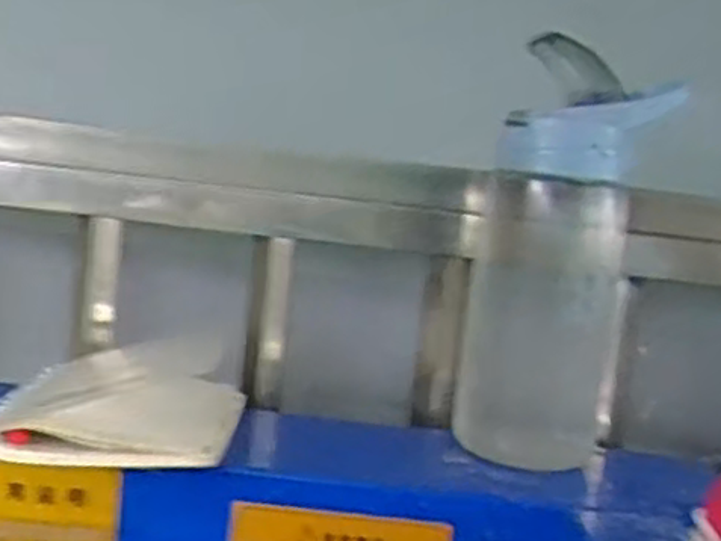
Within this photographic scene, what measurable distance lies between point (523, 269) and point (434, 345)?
0.286 feet

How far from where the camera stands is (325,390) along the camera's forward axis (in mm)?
711

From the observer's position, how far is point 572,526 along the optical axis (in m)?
0.45

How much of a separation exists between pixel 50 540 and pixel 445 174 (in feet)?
0.99

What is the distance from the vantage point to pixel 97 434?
42.1 centimetres

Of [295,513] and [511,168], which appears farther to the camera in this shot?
[511,168]

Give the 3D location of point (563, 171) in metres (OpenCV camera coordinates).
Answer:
(0.100, -0.049, 0.493)

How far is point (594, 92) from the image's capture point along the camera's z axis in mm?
504

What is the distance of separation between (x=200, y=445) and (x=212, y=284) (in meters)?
0.24

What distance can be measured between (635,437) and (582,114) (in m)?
0.33

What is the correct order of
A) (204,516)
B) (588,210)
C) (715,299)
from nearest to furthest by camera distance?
(204,516), (588,210), (715,299)

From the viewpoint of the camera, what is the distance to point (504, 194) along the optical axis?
1.687ft

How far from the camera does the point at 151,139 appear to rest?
0.56 metres

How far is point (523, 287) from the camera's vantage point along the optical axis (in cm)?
50.7

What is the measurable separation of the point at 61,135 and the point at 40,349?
17.9 centimetres

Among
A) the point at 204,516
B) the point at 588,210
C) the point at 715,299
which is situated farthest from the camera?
the point at 715,299

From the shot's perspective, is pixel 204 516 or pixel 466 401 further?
pixel 466 401

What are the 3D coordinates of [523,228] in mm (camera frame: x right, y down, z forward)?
(83, -21, 506)

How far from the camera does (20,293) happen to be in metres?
0.67

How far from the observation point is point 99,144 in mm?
559

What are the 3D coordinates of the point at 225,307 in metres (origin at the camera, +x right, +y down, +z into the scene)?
(-0.088, 0.024, 0.651)

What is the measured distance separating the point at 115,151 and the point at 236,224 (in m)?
0.08

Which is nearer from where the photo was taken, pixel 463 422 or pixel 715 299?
pixel 463 422
